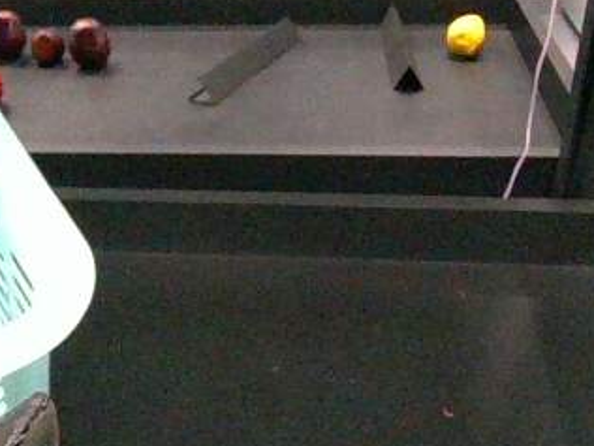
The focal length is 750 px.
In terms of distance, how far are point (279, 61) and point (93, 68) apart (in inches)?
13.11

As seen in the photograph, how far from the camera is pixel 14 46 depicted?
4.614 ft

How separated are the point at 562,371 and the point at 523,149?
29.9 centimetres

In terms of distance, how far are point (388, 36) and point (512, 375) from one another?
871mm

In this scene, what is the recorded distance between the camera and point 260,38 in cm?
139.0

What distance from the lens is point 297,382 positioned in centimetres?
65.6

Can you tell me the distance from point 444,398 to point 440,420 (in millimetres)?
29

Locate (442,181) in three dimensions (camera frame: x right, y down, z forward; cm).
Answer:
(17.1, -4.8, 88.1)

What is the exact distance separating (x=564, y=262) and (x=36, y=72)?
3.213 feet

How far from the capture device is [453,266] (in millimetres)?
807

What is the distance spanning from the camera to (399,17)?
1.49m

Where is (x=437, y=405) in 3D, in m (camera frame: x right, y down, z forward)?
(0.119, 0.155, 0.630)

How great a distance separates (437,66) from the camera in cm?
130.5

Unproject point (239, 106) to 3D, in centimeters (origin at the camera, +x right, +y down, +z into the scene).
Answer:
(-9.0, -18.2, 118.8)

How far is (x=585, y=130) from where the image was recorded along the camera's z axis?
2.553 feet

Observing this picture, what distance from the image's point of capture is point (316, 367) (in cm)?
67.4

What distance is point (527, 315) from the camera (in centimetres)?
73.5

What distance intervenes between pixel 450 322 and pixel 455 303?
30mm
